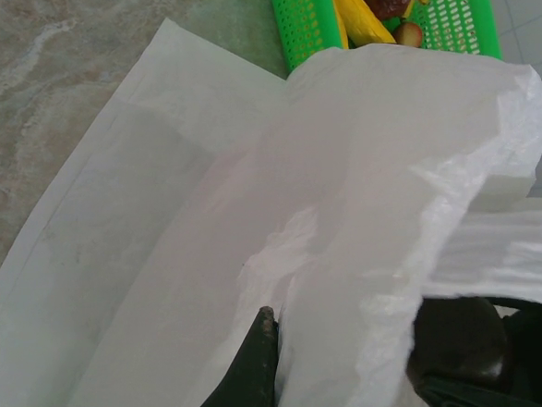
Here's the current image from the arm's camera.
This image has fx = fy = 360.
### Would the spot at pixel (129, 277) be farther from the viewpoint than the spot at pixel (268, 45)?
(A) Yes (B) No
(B)

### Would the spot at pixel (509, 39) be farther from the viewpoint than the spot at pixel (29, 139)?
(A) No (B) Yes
(B)

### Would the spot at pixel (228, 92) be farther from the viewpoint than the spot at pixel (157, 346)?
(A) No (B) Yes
(B)

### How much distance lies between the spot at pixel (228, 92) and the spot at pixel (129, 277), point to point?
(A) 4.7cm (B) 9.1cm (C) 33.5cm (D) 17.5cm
(D)

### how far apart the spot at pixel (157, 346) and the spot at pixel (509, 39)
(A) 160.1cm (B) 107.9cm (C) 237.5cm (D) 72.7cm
(D)

